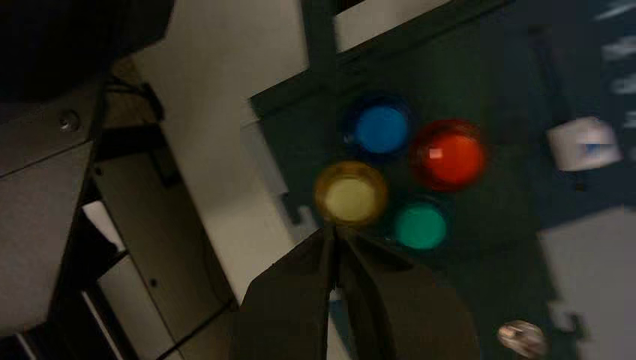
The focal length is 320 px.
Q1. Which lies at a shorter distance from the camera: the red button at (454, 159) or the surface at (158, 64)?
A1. red button at (454, 159)

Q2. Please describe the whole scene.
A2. This is a dim, blurry view past dark gripper fingers towards a dark green panel on a pale surface. Four round buttons in blue, red, yellow and green sit close together on the panel, with a small whitish piece off to the right. A shiny silver round part is near the bottom, and large grey and dark shapes fill the left side.

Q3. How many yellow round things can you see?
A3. There is one yellow round thing.

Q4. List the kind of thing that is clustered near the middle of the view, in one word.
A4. Buttons

